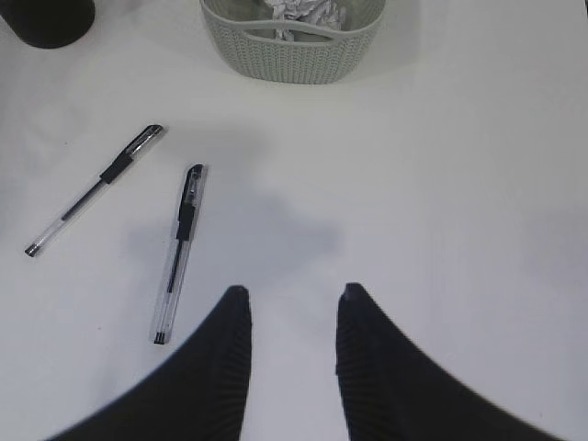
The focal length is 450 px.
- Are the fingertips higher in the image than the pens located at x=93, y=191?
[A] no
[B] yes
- A
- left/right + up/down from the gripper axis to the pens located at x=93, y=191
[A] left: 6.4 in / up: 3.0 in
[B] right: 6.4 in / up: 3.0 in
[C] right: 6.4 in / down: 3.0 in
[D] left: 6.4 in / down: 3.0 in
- D
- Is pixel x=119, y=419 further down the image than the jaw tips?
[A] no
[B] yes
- B
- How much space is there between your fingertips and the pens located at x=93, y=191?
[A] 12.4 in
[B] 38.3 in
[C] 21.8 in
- A
